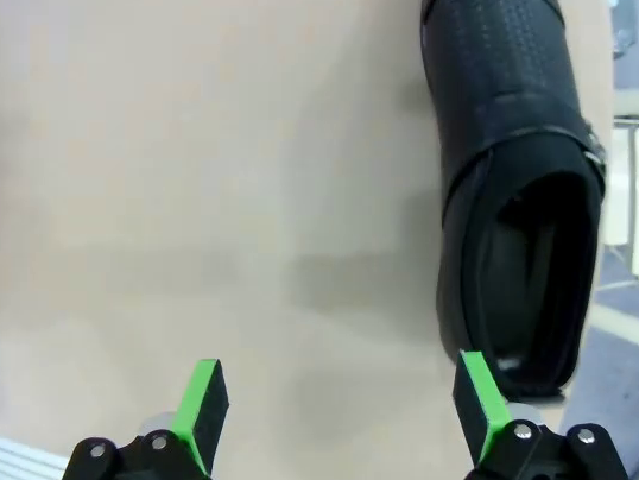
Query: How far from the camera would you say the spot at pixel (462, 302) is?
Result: It's about 176 mm away.
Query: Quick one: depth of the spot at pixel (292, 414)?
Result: Close to 283 mm.
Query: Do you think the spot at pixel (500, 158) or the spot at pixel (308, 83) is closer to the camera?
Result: The spot at pixel (500, 158) is nearer the lens.
